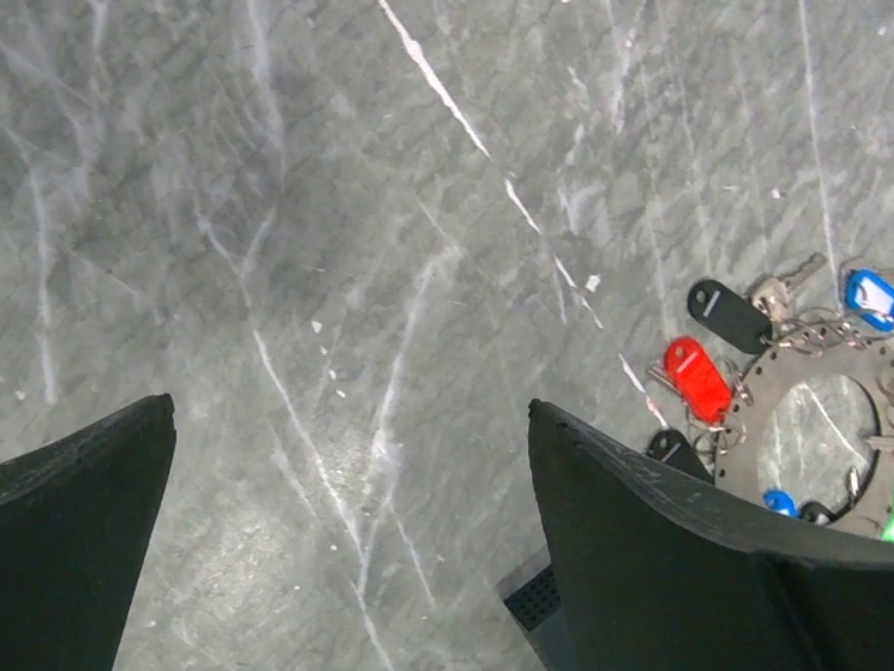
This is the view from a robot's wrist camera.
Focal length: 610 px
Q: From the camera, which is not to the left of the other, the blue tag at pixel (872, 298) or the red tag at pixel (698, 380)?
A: the blue tag
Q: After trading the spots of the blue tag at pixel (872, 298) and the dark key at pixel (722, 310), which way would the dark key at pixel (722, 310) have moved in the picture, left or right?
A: right
